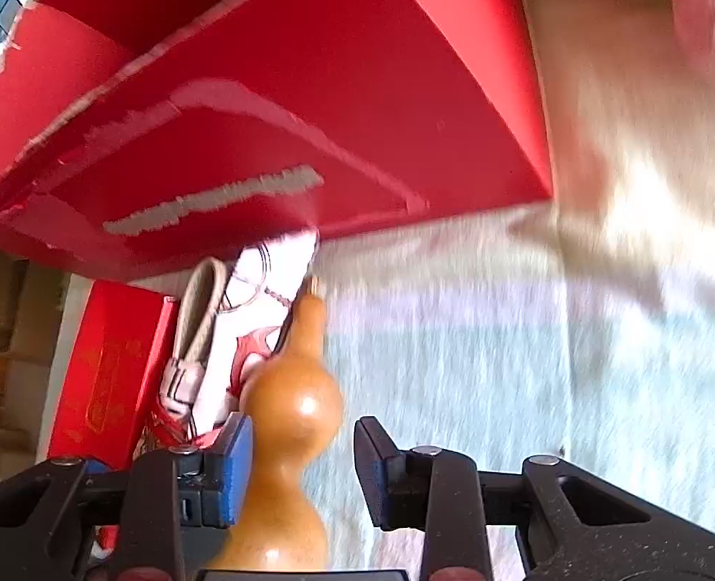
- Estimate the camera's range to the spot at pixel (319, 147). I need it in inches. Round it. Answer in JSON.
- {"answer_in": 6}
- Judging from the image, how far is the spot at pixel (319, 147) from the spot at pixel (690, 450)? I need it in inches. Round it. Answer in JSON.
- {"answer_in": 6}
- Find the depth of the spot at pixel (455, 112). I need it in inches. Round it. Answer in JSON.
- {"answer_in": 5}
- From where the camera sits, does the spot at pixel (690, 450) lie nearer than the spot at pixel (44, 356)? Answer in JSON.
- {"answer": true}
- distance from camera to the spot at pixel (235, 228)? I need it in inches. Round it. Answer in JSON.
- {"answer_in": 9}
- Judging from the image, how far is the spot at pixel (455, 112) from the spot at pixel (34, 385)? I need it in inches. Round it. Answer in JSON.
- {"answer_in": 92}
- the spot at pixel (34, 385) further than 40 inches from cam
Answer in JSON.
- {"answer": true}
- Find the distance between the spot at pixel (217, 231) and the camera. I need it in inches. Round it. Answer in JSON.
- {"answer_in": 9}
